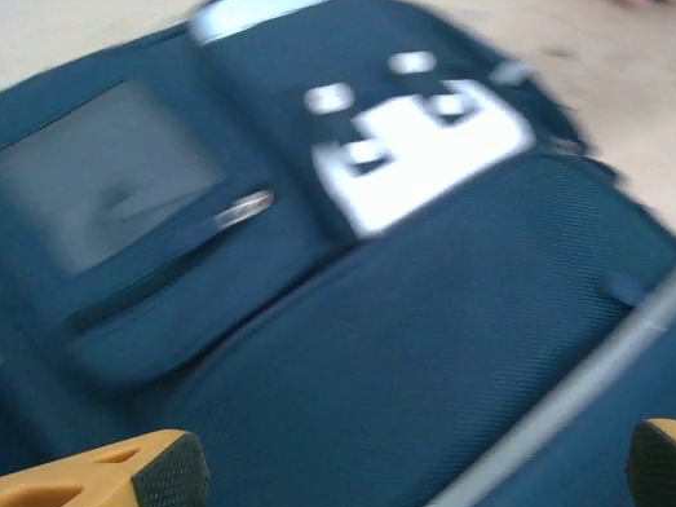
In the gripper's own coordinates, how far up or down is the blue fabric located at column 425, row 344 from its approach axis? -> Down 2 inches
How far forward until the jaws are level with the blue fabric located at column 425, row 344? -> About 4 inches
